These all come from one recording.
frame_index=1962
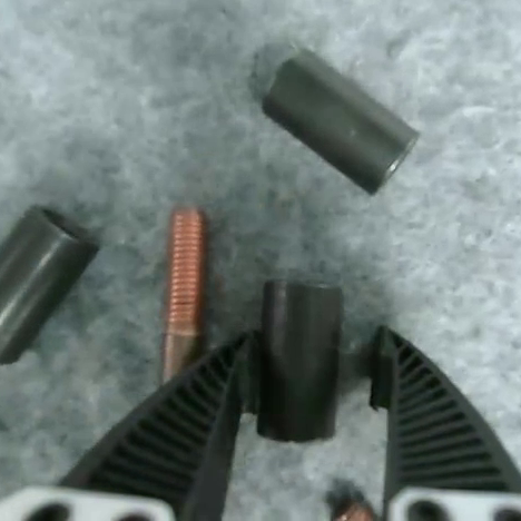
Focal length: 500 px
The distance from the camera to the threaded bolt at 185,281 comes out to 11.7cm.
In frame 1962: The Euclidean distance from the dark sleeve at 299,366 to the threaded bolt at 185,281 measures 3.4cm.
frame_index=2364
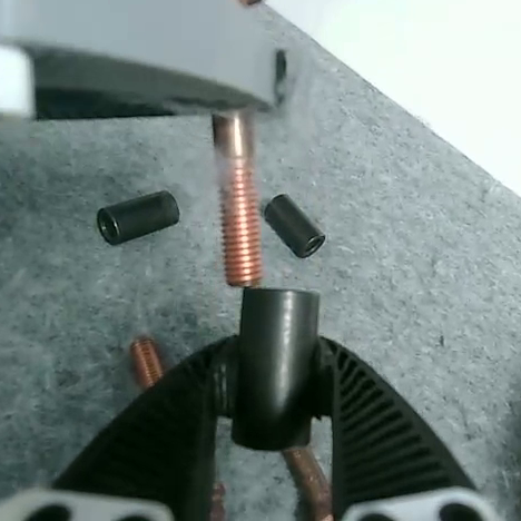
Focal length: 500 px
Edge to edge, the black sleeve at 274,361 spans 1.9cm.
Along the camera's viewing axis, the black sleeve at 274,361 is 11.7cm out.
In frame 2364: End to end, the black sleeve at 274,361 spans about 3.6cm.
